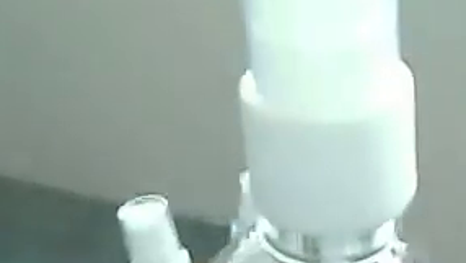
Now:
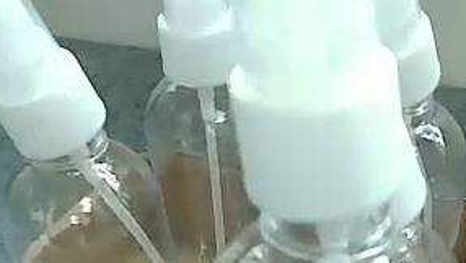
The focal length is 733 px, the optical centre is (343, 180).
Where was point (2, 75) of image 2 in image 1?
[145, 257]
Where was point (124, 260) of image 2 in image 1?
out of view
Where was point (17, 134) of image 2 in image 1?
out of view
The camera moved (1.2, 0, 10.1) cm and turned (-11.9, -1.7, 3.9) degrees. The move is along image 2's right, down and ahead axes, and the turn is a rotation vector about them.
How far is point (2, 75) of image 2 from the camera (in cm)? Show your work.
In image 1: (145, 257)
Lens distortion: small
Without the rotation = (145, 257) rotated by (11.9, 1.7, -3.9) degrees = (169, 117)
Shift in x = 169 − 2 = 167 px
Pixels from centre = 169 − 343 = -174 px
Depth = (focal length × move right − pixels from centre × move ahead) / shift = (733 × 1.2 − (-174) × 10.1) / 167 = (879.6 − (-1757.4)) / 167 = 2637 / 167 = 15.8 cm
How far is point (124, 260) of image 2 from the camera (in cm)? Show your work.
In image 1: out of view, so can't triangulate
Estimated depth ≈ 20.5 cm
